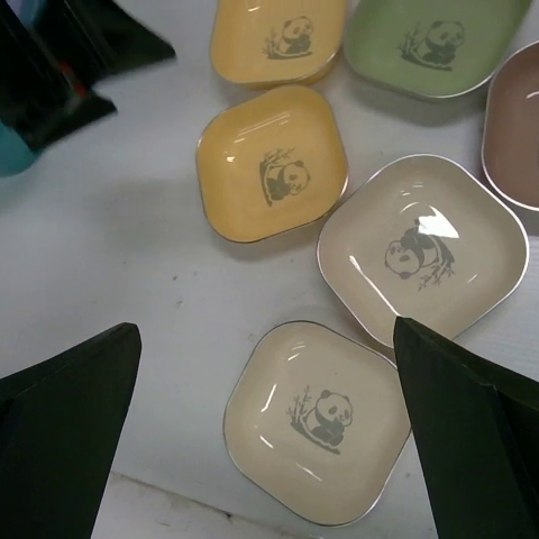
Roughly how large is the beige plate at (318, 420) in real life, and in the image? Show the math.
Physical span ≈ 14.8 cm
Opposite edges: (237, 384), (394, 462)
Apparent span = √((394 − 237)² + (462 − 384)²) = 175 px
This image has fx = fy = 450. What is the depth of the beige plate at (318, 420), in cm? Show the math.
Depth = focal length × physical span ÷ apparent span = 450 × 14.8 ÷ 175 = 38.1 cm
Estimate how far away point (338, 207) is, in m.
0.414
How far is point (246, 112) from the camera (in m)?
0.437
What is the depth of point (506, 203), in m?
0.365
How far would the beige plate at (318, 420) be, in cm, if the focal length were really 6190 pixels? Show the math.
Depth = focal length × physical span ÷ apparent span = 6190 × 14.8 ÷ 175 = 523.5 cm
